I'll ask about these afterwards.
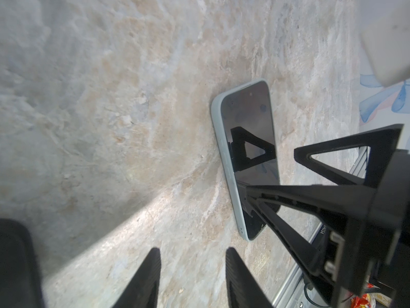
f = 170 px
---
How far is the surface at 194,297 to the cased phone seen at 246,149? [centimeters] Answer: 13.9cm
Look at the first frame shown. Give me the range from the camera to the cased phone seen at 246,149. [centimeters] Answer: 16.9cm
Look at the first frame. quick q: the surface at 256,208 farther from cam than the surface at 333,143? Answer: no
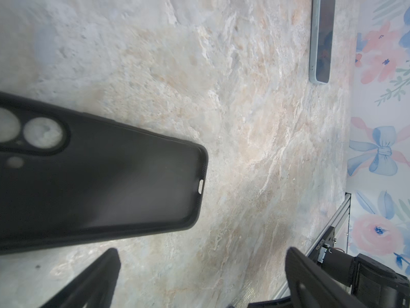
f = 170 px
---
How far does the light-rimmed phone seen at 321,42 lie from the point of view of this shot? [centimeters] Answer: 30.6cm
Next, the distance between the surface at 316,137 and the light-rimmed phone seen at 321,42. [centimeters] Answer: 16.2cm
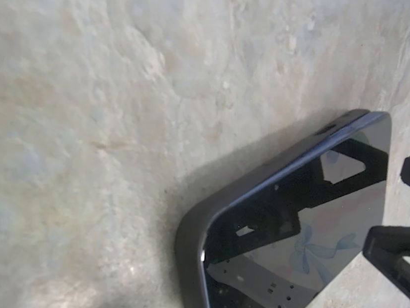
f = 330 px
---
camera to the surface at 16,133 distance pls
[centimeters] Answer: 7.4cm
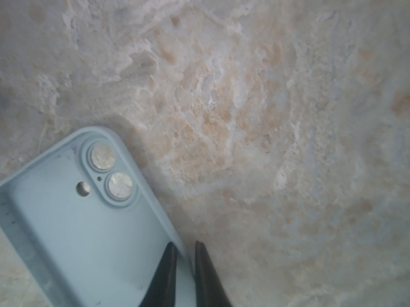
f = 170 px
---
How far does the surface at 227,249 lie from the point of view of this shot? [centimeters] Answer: 10.4cm
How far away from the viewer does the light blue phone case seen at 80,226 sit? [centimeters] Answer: 9.0cm
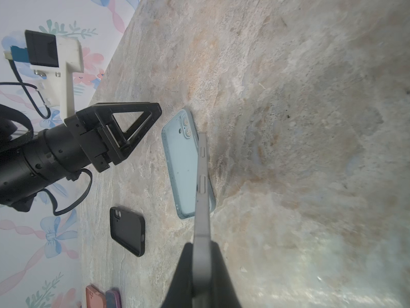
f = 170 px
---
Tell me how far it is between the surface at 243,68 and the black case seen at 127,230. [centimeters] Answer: 38.4cm
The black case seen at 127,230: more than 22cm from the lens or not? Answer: yes
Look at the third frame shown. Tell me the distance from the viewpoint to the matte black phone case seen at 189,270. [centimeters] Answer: 10.4cm
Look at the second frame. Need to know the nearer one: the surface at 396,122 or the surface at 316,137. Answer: the surface at 316,137
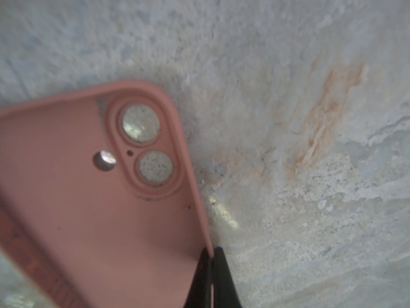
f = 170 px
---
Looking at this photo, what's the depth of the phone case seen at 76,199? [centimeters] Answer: 7.6cm
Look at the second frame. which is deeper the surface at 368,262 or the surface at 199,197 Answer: the surface at 368,262
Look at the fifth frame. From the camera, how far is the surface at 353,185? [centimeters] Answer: 14.3cm
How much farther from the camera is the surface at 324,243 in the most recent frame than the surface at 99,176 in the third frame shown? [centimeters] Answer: 2.3cm
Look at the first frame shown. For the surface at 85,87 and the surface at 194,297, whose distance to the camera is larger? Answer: the surface at 194,297
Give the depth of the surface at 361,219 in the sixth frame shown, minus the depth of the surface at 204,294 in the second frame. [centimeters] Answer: -8.0cm
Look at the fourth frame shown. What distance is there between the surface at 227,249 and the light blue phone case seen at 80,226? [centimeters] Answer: 8.5cm
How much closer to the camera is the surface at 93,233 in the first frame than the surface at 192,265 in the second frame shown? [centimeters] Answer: 7.6cm
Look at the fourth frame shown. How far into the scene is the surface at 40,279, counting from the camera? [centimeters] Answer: 8.7cm
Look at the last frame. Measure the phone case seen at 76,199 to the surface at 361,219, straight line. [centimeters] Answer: 16.5cm
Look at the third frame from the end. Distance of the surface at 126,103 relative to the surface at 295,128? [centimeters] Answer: 9.5cm
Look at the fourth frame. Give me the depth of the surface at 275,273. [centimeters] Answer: 10.9cm
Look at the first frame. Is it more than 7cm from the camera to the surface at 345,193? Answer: yes
